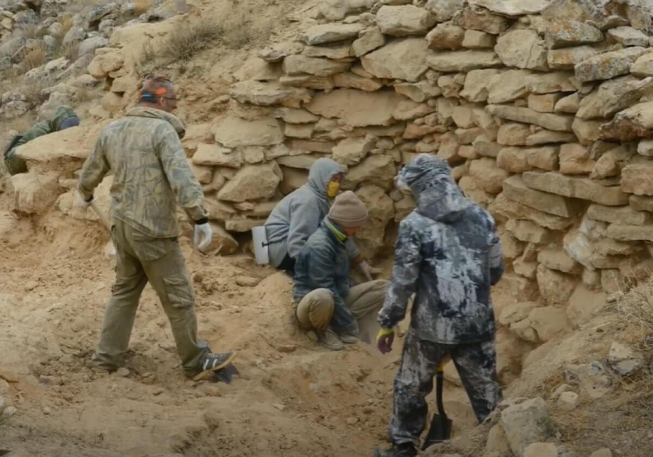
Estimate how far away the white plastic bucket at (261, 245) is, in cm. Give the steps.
Opposite edges: (258, 225), (262, 265)
Real span ≈ 34.2 cm
Apparent span = sqrt((262 - 258)^2 + (265 - 225)^2) = 40 px
Focal length ≈ 990 px
Depth = focal length * real span / apparent span = 990 * 34.2 / 40 = 846.5 cm
